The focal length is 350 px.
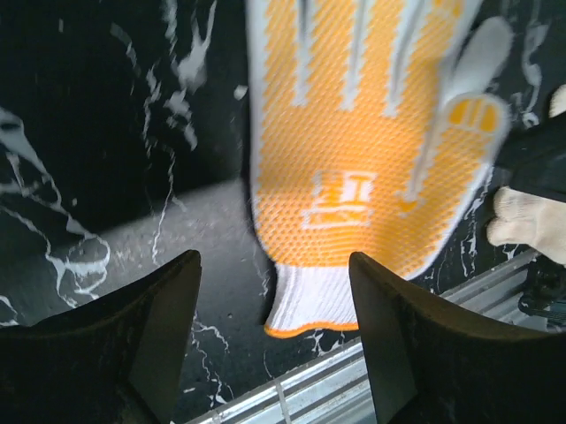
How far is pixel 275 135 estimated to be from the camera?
17.6 centimetres

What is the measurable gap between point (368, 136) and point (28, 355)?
0.588ft

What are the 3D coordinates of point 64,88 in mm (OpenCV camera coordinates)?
(-87, -52, 140)

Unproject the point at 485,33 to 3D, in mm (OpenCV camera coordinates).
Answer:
(133, -116, 218)

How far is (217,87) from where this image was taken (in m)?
0.166

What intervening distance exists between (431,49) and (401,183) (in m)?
0.075

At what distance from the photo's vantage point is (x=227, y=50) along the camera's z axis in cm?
16.2

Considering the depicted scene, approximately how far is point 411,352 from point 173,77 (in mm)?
144

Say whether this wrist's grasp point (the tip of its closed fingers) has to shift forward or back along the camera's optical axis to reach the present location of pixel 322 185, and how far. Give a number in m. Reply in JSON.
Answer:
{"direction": "forward", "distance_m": 0.041}

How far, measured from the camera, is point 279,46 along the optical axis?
0.163 meters

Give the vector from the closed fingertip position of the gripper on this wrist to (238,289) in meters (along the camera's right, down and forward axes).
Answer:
(-0.022, 0.026, 0.061)

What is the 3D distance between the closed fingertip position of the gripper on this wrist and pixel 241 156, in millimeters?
62

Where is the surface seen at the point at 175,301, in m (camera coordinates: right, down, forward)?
(-0.033, 0.028, 0.112)

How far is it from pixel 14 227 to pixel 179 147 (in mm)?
79

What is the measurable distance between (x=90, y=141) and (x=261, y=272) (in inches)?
4.60

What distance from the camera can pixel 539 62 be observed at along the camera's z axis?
0.848 ft

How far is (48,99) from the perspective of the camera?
139 millimetres

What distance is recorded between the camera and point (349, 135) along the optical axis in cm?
18.9

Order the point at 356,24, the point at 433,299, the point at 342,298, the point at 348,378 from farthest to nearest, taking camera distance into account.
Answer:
the point at 348,378, the point at 342,298, the point at 356,24, the point at 433,299

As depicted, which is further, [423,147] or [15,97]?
[423,147]

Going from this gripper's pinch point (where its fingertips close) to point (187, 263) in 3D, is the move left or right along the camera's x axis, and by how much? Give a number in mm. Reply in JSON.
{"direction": "left", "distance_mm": 32}

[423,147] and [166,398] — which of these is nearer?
[166,398]

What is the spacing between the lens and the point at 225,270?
202 millimetres

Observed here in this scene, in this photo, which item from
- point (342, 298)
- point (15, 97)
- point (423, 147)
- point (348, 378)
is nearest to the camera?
point (15, 97)

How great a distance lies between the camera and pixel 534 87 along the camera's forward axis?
0.871 ft

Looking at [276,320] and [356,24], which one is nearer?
[356,24]

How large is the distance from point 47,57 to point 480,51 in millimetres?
241
